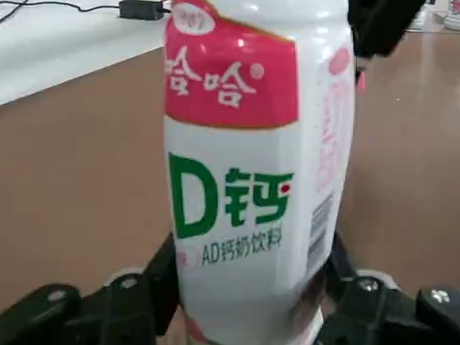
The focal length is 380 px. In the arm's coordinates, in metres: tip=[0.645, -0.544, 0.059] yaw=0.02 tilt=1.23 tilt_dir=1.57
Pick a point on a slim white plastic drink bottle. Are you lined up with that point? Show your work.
Slim white plastic drink bottle: pixel (259, 61)
Going straight down, the gripper lands at: (254, 336)
Error right in the picture ≈ 0.000 m
Error up in the picture ≈ -0.041 m, ignoring height (the point only appears above the landing spot because of the viewpoint)
Picture right, in the arm's axes = (cos(yaw), sin(yaw)) = (cos(0.02), sin(0.02)) = (1.000, 0.020)
Picture up, in the arm's axes = (-sin(yaw), cos(yaw)) = (-0.020, 1.000)
Move = error right × picture right + error up × picture up = 0.000 × (1.000, 0.020) + (-0.041) × (-0.020, 1.000) = (0.001, -0.041) m
Goal = tip + move = (0.645, -0.544) + (0.001, -0.041) = (0.646, -0.585) m
Length of the move = √(0.001² + (-0.041)²) = 0.041 m
Lined up (within 0.02 m)? 0.041 ≥ 0.02, so no
